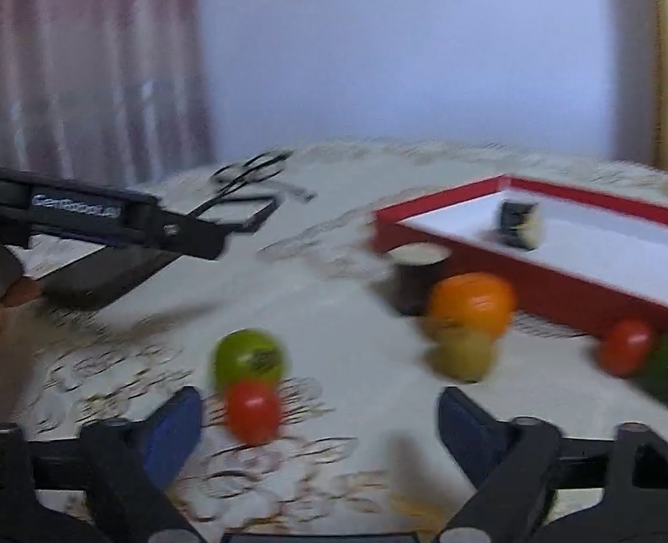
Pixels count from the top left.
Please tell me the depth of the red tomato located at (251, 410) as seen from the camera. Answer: The depth is 186 millimetres.
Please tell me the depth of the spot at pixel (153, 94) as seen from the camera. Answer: The depth is 1319 millimetres.
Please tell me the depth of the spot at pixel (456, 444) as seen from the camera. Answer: The depth is 116 millimetres.
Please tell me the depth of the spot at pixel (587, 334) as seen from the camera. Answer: The depth is 243 millimetres.
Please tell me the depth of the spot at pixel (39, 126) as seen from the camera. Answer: The depth is 1007 millimetres.
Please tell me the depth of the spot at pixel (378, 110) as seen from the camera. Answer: The depth is 1184 millimetres.
